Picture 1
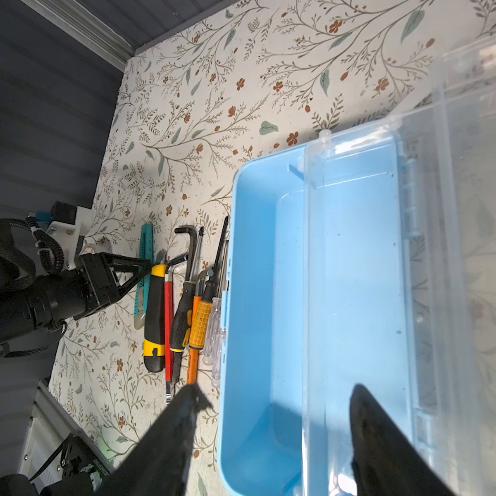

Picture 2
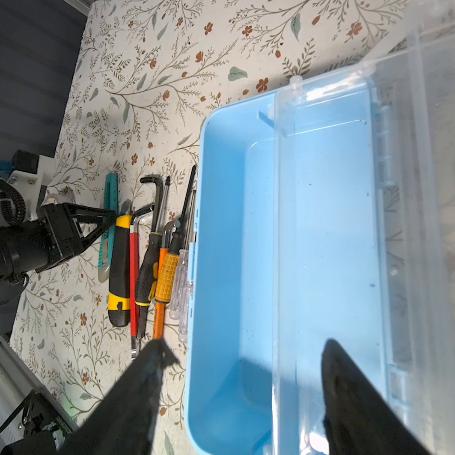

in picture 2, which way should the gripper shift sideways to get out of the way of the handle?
Right
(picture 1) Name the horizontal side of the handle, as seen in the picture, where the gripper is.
Right
